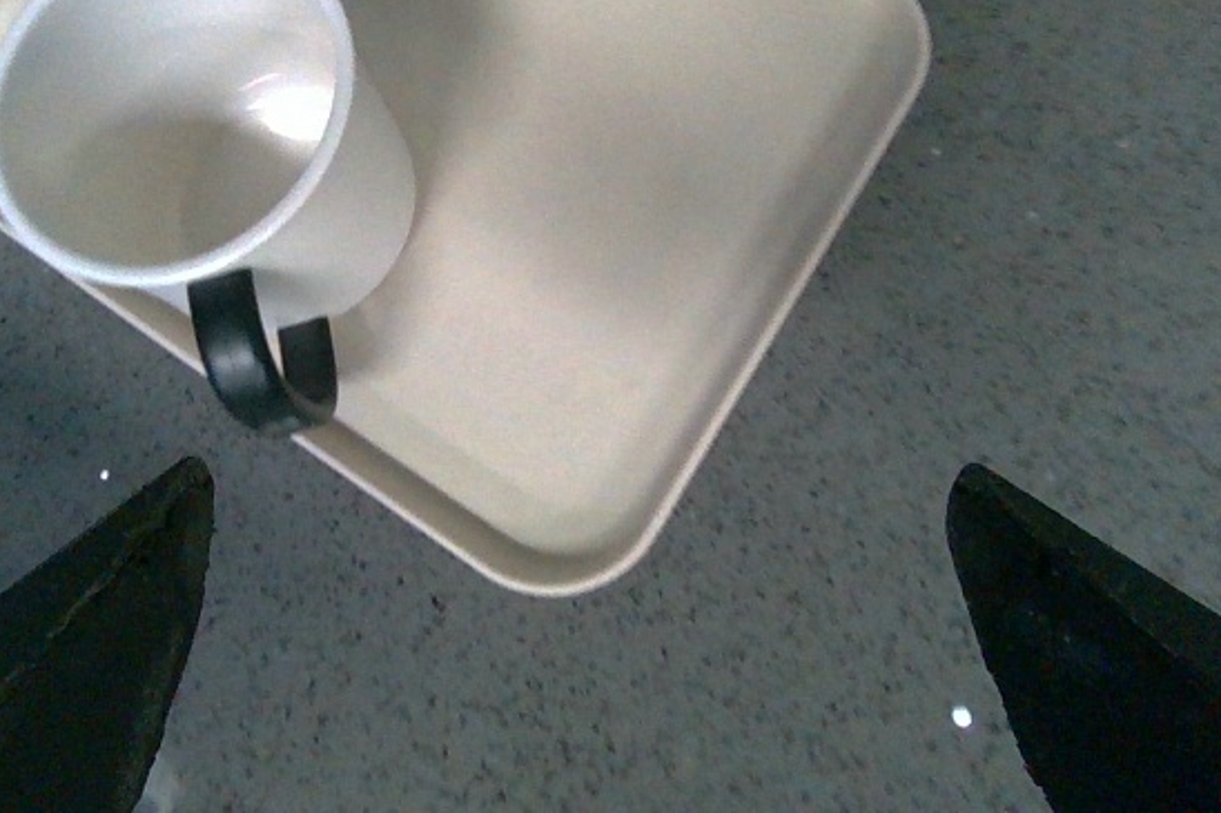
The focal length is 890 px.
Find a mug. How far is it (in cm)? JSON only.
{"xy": [192, 150], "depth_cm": 29.5}
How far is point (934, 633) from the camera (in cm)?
23.8
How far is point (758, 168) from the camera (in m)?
0.28
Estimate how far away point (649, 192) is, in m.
0.28
